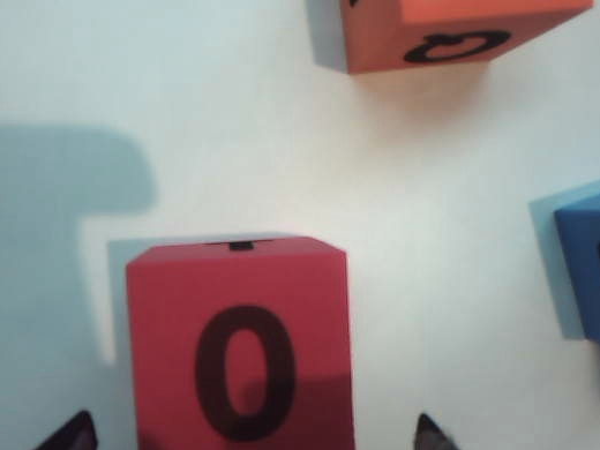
The spot at <467, 50> appears at a camera distance of 0.157 metres.
The picture puts the spot at <593, 283> at a depth of 0.175 metres.
The camera's distance to the spot at <94, 201> comes out to 0.163 metres.
The distance from the camera to the spot at <235, 67> is 0.167 metres.
